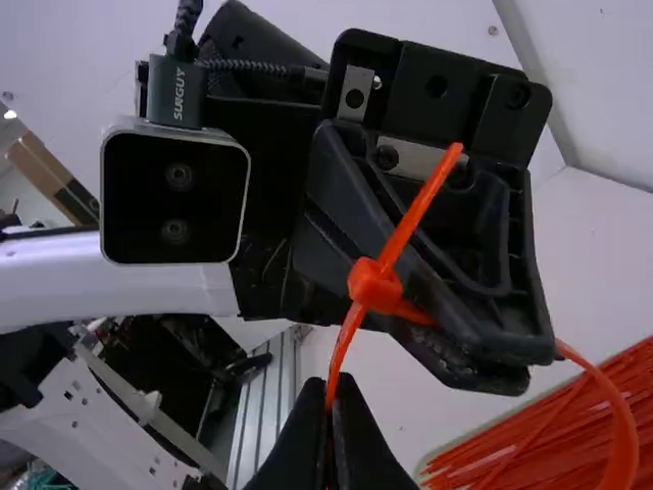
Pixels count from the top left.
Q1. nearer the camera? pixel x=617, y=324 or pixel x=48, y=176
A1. Pixel x=617, y=324

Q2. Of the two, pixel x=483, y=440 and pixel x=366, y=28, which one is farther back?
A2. Pixel x=366, y=28

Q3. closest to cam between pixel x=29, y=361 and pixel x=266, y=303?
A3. Pixel x=266, y=303

